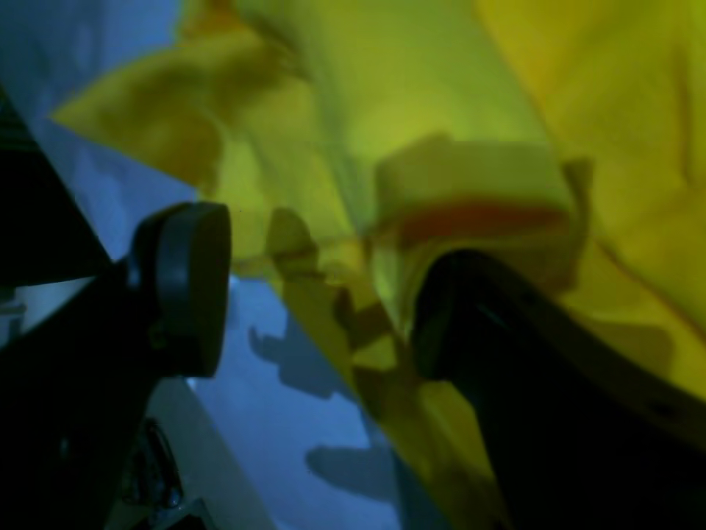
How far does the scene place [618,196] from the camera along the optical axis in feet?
0.388

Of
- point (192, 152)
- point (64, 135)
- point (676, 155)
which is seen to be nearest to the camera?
point (676, 155)

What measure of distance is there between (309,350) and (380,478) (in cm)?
6.5

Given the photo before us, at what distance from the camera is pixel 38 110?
1.237 feet

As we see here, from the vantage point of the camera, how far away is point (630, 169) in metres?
0.116

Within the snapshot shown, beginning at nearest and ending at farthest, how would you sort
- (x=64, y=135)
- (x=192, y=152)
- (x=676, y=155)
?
(x=676, y=155) → (x=192, y=152) → (x=64, y=135)

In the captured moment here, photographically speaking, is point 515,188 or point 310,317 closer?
point 515,188

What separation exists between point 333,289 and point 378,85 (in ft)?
0.290

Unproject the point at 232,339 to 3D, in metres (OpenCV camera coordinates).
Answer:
(-0.071, 0.044, 0.232)

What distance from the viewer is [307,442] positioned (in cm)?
20.5

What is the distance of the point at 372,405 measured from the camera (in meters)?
0.171

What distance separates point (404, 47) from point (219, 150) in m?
0.099

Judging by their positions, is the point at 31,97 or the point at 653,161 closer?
the point at 653,161

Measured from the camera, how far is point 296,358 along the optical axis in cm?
20.4

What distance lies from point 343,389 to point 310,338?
1.09 inches

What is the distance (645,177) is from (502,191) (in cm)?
3.7

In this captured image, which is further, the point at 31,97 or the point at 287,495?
the point at 31,97

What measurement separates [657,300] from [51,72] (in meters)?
0.473

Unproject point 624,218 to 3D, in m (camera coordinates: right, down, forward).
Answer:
(0.074, -0.013, 0.119)

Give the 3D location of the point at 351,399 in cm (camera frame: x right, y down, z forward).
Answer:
(-0.1, 6.2, 18.7)

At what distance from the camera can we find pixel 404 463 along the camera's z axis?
6.81 inches

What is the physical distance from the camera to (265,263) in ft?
0.613

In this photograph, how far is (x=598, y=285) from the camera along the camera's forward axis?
0.125m
